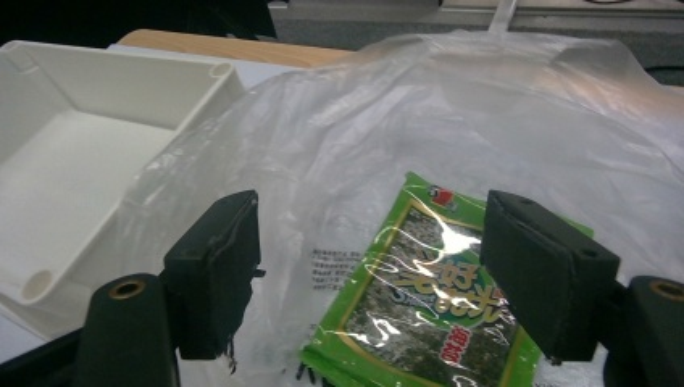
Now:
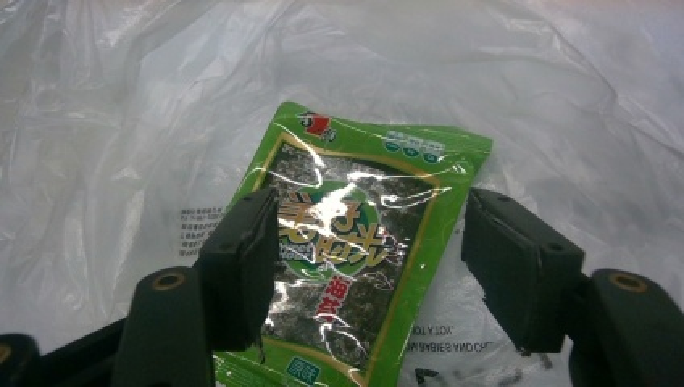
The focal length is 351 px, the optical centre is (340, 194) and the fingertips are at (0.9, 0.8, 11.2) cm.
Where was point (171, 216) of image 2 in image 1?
[308, 255]
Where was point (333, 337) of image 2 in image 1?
[456, 378]
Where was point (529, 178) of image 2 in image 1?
[627, 267]
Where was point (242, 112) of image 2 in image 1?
[365, 173]
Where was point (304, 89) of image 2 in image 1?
[418, 161]
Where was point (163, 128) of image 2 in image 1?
[308, 180]
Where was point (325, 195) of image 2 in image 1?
[446, 256]
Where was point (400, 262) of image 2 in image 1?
[514, 322]
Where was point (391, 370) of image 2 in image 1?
out of view
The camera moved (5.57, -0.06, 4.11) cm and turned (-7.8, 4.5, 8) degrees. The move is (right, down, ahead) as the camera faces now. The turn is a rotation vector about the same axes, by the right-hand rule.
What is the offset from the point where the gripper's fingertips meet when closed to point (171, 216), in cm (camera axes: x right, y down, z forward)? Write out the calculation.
Match in image 1: (308, 255)
Lens distortion: small
Corrected for the turn = (308, 255) rotated by (7.8, -4.5, -8) degrees = (286, 213)
Disparity in x = 286 - 171 = 115 px
Pixels from centre = 286 - 340 = -54 px
Depth = (focal length * move right - pixels from centre * move ahead) / disparity = (351 * 5.57 - (-54) * 4.11) / 115 = (1955.07 - (-221.94)) / 115 = 2177.01 / 115 = 18.9 cm
Right of the camera = (x - centre x) * depth / focal length = (171 - 340) * 18.9 / 351 = -9.1 cm
Down from the camera = (y - centre y) * depth / focal length = (216 - 194) * 18.9 / 351 = 1.2 cm
From the fingertips = (right, down, depth) - fingertips = (-9.1, 1.2, 18.9) - (0.9, 0.8, 11.2) = (-10.0, 0.4, 7.7) cm
Between the fingers? no
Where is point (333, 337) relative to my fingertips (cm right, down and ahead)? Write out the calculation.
Match in image 1: (456, 378)
Lens distortion: small
Corrected for the turn = (456, 378) rotated by (7.8, -4.5, -8) degrees = (440, 303)
Disparity in x = 440 - 333 = 107 px
Pixels from centre = 440 - 340 = 100 px
Depth = (focal length * move right - pixels from centre * move ahead) / disparity = (351 * 5.57 - 100 * 4.11) / 107 = (1955.07 - 411) / 107 = 1544.07 / 107 = 14.4 cm
Right of the camera = (x - centre x) * depth / focal length = (333 - 340) * 14.4 / 351 = -0.3 cm
Down from the camera = (y - centre y) * depth / focal length = (337 - 194) * 14.4 / 351 = 5.9 cm
From the fingertips = (right, down, depth) - fingertips = (-0.3, 5.9, 14.4) - (0.9, 0.8, 11.2) = (-1.2, 5.1, 3.2) cm
Between the fingers? no
